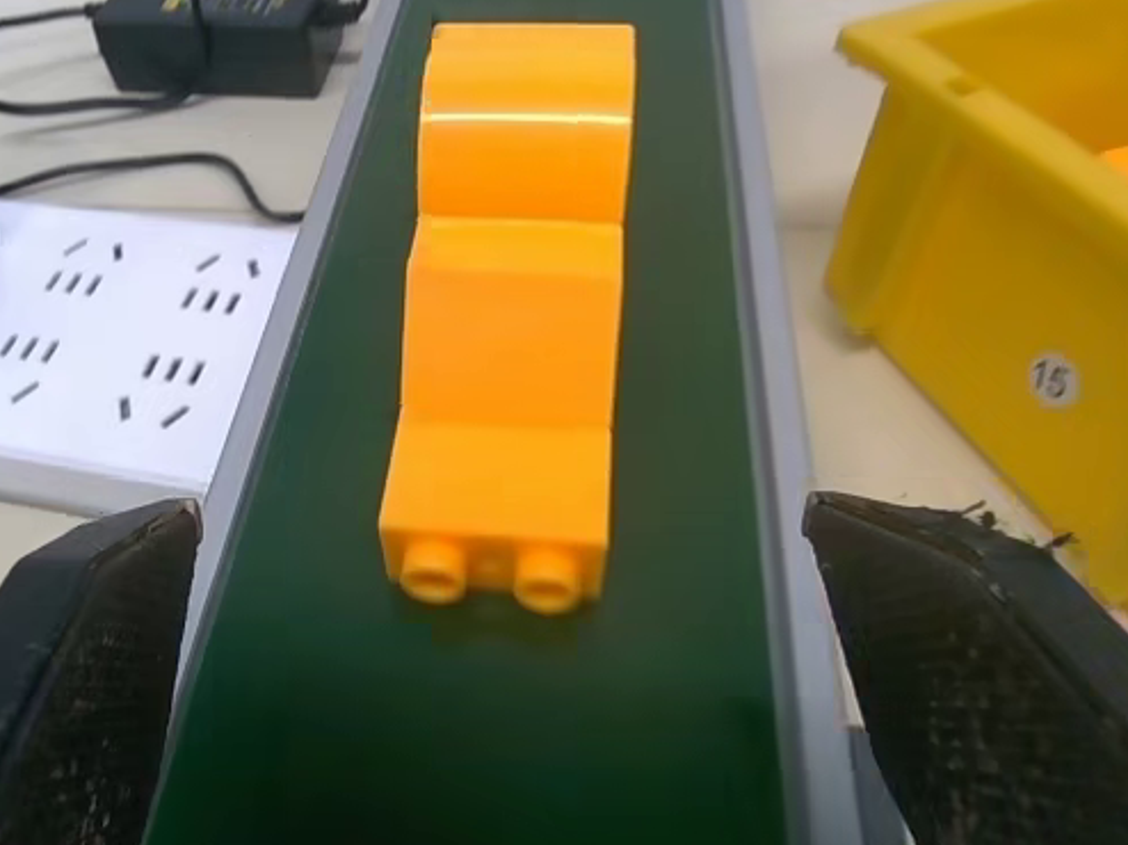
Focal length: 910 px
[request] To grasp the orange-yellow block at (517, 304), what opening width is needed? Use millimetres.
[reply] 29 mm.
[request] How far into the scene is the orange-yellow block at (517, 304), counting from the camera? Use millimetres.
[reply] 123 mm.
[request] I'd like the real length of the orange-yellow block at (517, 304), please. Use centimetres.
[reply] 8.2 cm.
